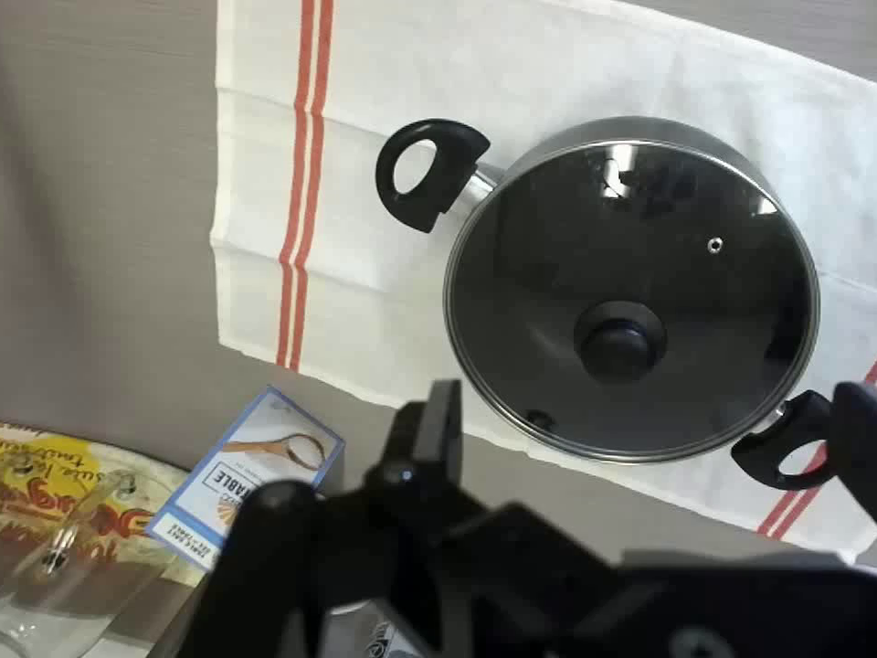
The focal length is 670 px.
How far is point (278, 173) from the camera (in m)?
0.581
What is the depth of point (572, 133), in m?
0.456
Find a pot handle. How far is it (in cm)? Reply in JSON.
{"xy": [416, 206], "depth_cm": 45.2}
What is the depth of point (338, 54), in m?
0.516
